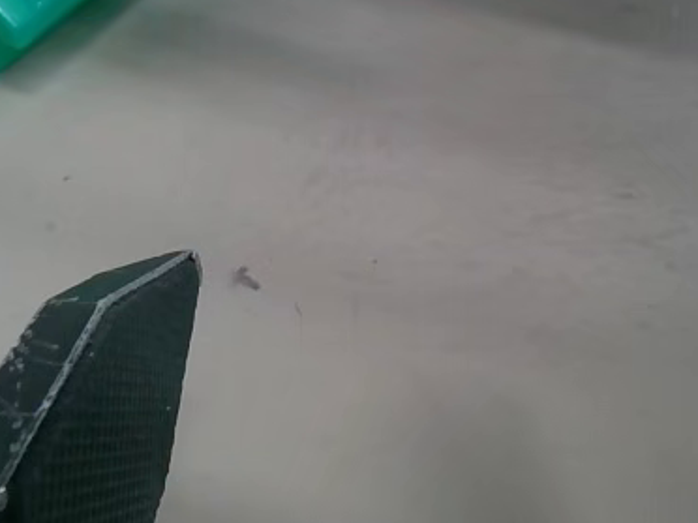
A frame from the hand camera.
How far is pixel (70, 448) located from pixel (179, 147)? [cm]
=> 15.9
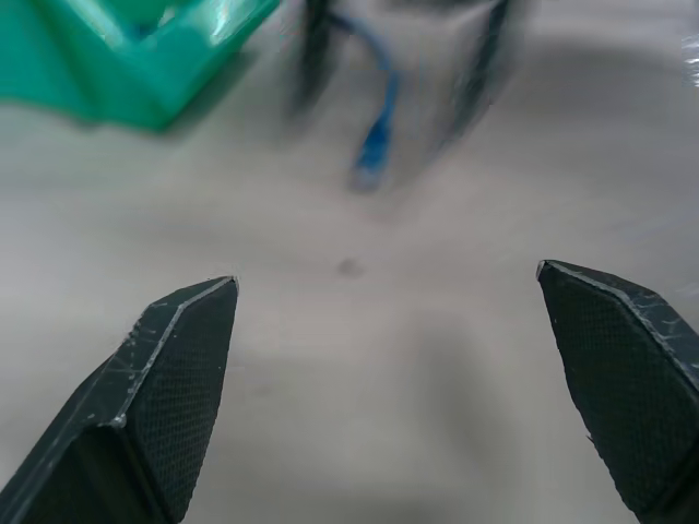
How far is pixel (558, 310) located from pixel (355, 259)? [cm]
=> 7.8
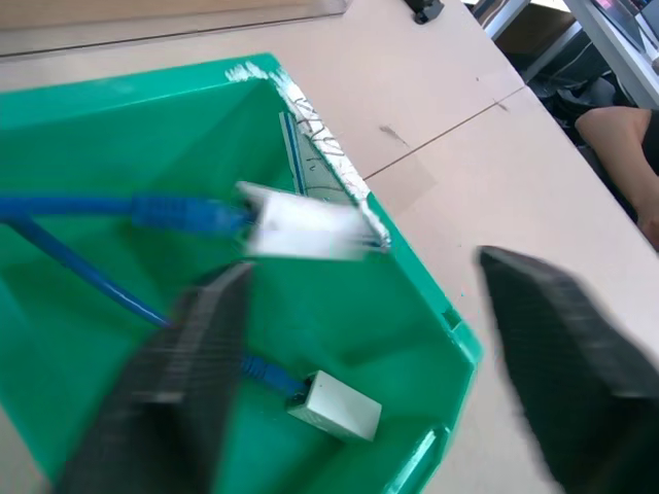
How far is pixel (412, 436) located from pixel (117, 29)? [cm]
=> 24.2
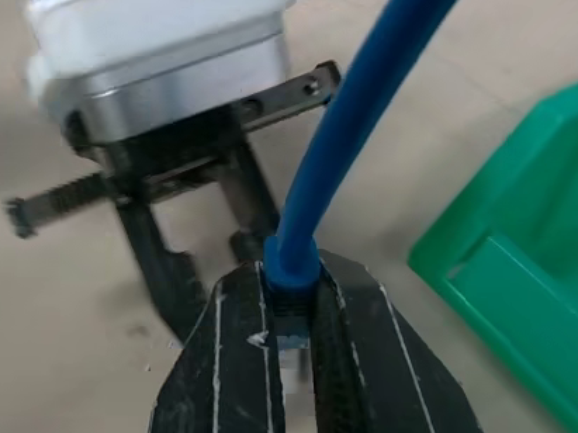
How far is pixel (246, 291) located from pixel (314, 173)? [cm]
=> 2.2
